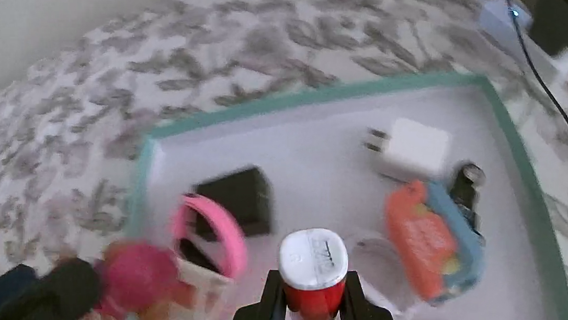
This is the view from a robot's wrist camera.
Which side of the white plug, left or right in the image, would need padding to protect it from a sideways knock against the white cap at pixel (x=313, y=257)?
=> left
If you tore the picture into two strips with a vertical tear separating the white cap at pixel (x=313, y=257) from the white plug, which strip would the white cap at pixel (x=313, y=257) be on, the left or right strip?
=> left
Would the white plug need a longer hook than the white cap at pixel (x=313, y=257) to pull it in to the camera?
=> yes
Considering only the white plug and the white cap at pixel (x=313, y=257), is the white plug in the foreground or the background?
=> the background
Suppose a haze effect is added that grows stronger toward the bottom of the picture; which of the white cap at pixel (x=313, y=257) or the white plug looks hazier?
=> the white cap
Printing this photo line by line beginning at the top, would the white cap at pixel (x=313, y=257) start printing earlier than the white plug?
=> no
